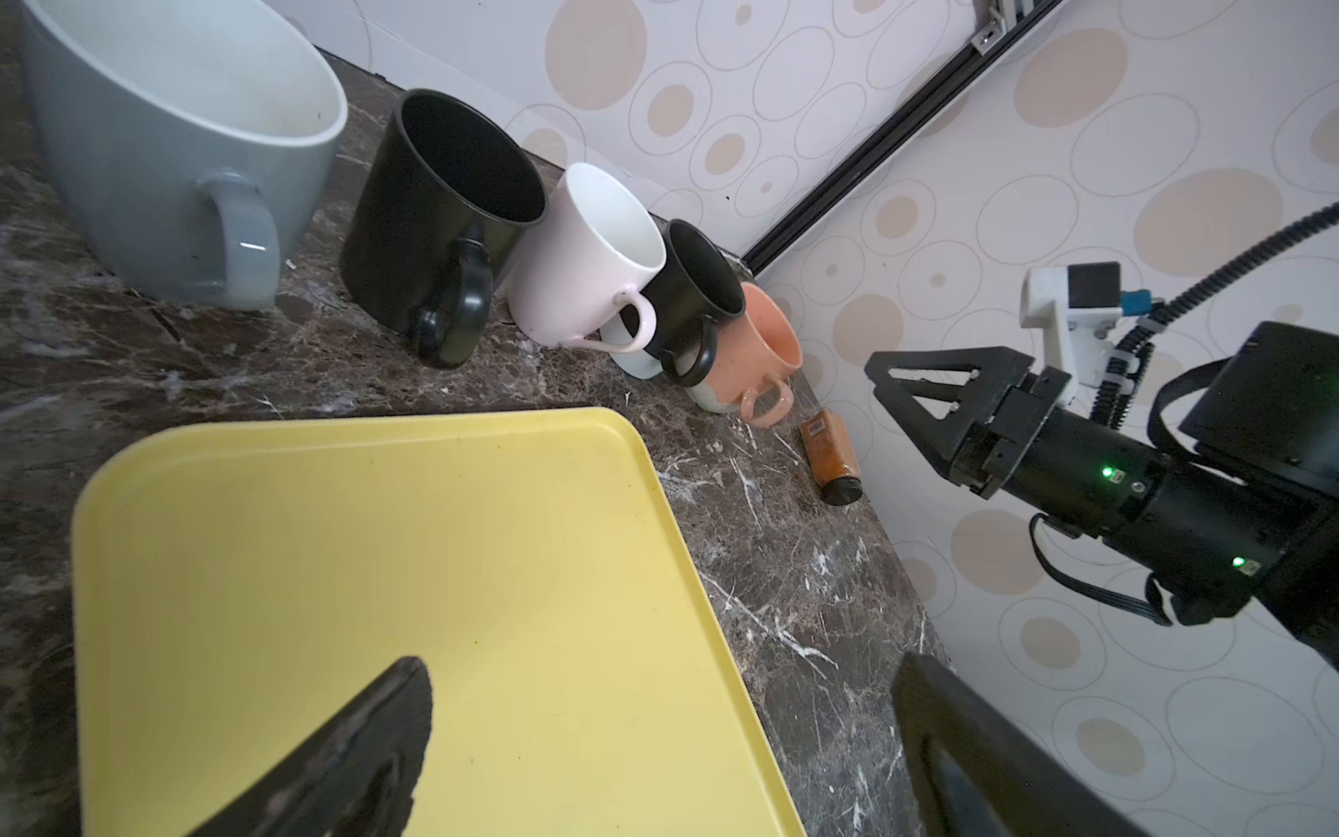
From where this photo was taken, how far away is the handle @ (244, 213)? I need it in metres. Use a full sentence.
The handle @ (244, 213) is at a depth of 0.150 metres.
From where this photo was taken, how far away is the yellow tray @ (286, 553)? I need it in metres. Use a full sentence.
The yellow tray @ (286, 553) is at a depth of 0.187 metres.
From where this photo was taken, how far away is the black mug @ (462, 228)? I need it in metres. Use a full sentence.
The black mug @ (462, 228) is at a depth of 0.225 metres.
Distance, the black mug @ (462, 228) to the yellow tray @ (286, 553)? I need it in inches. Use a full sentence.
The 3D distance between the black mug @ (462, 228) and the yellow tray @ (286, 553) comes to 6.0 inches.
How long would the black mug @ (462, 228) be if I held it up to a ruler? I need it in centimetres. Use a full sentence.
In the real world, the longest dimension of the black mug @ (462, 228) is about 12.3 centimetres.
